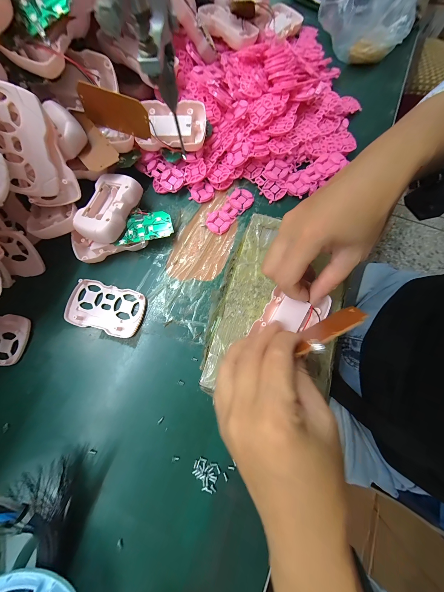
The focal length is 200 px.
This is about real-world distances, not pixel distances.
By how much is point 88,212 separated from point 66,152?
0.063 meters

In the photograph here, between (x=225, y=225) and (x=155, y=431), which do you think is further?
(x=225, y=225)

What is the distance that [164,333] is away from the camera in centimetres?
22.7

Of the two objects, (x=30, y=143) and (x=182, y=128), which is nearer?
(x=30, y=143)

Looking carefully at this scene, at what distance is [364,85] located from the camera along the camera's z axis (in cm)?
33.4

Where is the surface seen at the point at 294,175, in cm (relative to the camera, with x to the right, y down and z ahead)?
(9.8, -16.3, 27.1)

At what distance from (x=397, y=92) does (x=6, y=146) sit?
0.544m

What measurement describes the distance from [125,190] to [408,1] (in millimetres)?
533

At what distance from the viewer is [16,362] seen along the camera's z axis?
0.726 feet

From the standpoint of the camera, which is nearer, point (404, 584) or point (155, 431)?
point (155, 431)

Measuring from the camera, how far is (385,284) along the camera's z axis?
346 millimetres

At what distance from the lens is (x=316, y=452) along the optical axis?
0.102 metres

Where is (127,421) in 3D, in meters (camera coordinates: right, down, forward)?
(-0.099, 0.131, 0.208)

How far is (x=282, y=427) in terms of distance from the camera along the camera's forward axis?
0.336 ft

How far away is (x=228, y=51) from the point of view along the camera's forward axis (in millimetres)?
298

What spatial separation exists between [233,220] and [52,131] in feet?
0.674

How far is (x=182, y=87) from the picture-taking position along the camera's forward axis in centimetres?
27.1

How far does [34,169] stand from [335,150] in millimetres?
364

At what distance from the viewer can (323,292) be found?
0.598 feet

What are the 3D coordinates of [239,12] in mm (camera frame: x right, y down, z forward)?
(26, -411, 290)

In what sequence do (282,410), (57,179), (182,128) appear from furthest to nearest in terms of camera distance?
(182,128), (57,179), (282,410)

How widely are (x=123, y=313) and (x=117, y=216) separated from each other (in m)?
0.110

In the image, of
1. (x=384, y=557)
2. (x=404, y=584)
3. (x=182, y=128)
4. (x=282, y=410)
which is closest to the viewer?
(x=282, y=410)
